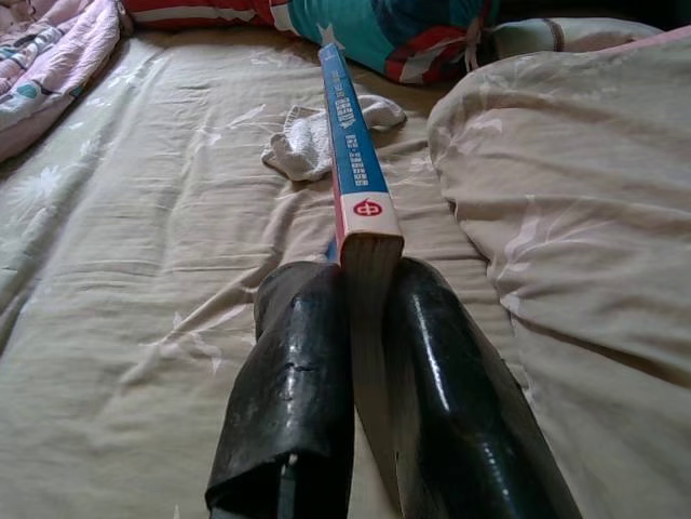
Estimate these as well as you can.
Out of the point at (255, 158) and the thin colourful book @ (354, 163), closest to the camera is the thin colourful book @ (354, 163).
